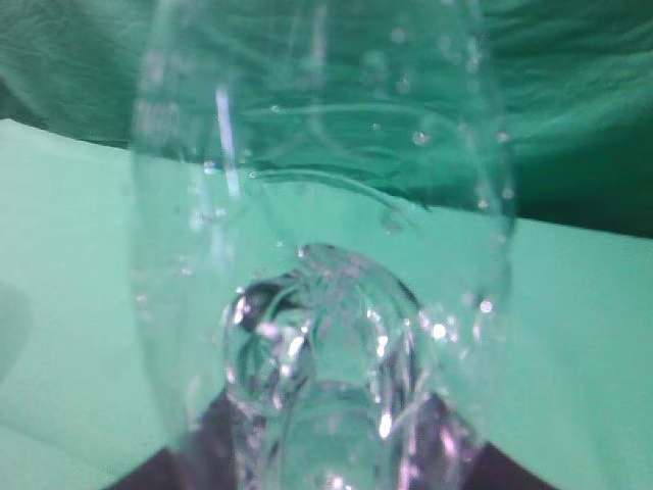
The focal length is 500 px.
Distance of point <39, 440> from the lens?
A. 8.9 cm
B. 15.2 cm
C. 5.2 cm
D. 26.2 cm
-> D
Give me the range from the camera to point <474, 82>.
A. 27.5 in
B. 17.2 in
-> B
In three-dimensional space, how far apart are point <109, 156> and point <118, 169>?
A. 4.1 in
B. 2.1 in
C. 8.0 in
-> B
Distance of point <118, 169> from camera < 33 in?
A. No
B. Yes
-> B
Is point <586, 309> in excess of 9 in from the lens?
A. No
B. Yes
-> B
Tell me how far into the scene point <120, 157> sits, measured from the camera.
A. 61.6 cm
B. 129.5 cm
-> A
